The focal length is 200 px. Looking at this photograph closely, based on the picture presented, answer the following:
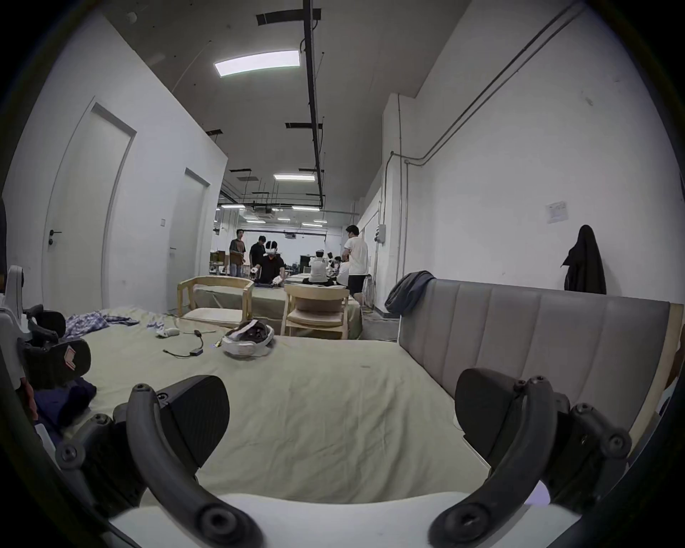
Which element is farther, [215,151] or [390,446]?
[215,151]

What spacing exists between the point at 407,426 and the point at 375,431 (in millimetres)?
84

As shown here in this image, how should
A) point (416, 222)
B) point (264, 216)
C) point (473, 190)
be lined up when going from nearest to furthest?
point (473, 190), point (416, 222), point (264, 216)

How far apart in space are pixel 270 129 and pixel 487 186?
6168 mm

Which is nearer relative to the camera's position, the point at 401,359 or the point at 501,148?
the point at 401,359

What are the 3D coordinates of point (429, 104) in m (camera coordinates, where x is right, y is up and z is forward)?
(1.786, 3.511, 2.965)

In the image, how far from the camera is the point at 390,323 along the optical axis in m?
3.409

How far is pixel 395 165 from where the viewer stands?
145.38 inches

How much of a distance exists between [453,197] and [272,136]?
5907 mm

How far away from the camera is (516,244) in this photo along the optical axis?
1.459m

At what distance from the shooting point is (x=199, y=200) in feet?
9.678

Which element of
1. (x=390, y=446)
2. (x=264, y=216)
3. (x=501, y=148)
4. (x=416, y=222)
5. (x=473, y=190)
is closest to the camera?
(x=390, y=446)

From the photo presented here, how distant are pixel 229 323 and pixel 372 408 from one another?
3.584ft

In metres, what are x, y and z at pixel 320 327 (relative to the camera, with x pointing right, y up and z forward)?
(-0.178, -0.430, 1.612)

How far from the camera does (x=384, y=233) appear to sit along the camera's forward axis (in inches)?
160.92

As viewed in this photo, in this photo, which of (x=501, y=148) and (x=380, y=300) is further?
(x=380, y=300)

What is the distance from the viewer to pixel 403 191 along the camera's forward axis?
3.702m

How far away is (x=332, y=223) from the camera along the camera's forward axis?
7.725 m

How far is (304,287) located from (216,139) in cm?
725.9

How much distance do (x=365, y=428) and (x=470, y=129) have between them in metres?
3.293

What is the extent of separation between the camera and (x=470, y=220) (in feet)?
7.221

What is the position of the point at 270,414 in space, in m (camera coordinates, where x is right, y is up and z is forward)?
(-0.180, -0.352, 0.414)

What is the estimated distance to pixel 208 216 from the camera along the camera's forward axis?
3.263 meters
